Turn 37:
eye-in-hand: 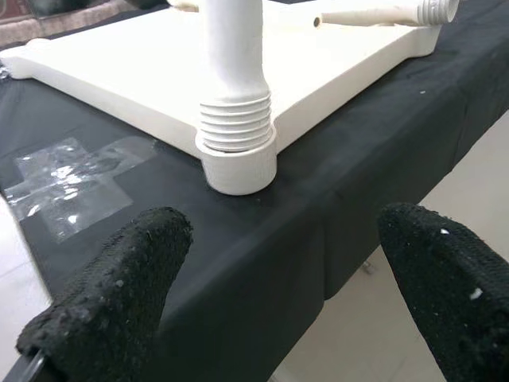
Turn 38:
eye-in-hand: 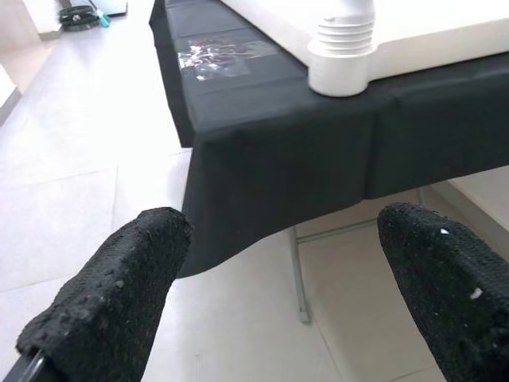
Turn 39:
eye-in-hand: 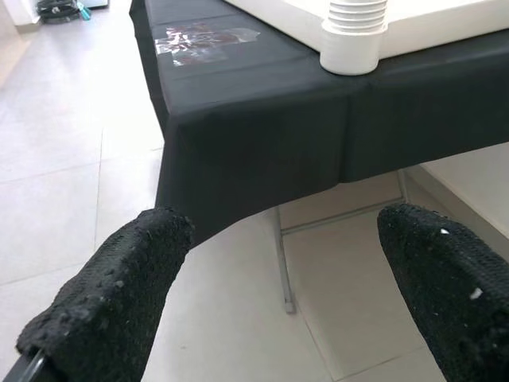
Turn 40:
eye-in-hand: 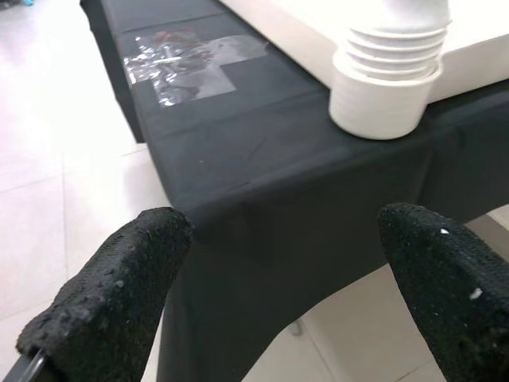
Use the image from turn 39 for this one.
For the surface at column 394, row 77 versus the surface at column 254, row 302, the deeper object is the surface at column 254, row 302.
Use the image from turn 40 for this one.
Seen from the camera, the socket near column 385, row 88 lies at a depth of 176 mm.
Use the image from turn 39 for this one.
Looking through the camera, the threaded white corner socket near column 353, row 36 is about 267 mm away.
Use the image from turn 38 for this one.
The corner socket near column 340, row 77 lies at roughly 256 mm from the camera.
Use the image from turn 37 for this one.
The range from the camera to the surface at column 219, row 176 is 223 mm.
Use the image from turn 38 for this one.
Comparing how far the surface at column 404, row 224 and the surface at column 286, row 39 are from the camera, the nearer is the surface at column 404, row 224.
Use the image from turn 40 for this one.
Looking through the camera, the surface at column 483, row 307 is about 59 mm away.
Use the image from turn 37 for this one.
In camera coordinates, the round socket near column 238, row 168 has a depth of 216 mm.
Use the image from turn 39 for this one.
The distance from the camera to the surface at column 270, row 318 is 880 mm.
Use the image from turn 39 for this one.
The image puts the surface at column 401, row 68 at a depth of 292 mm.
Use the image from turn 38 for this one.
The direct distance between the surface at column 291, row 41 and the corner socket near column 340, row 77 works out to 117 mm.
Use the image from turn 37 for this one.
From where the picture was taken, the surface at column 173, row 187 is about 245 mm away.
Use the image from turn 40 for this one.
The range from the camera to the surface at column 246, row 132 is 214 mm.
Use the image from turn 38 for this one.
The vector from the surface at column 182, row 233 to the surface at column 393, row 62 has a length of 269 mm.
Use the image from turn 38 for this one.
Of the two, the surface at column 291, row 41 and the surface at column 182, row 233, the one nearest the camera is the surface at column 182, row 233.
